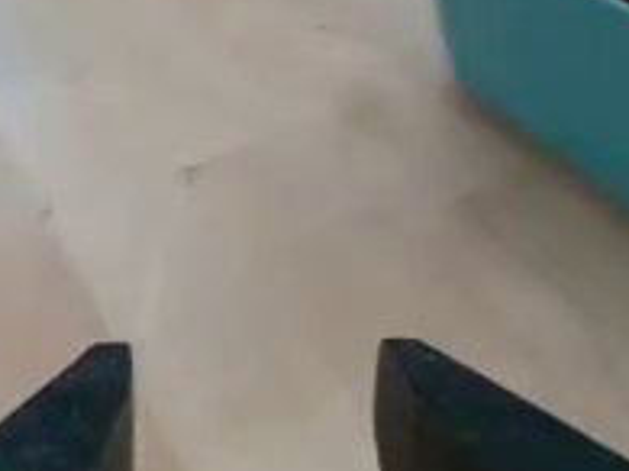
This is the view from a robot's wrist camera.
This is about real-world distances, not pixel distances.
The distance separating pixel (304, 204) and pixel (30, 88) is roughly five inches.
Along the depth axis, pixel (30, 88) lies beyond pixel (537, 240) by four inches.
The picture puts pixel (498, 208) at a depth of twelve inches.
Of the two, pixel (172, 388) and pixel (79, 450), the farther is pixel (172, 388).
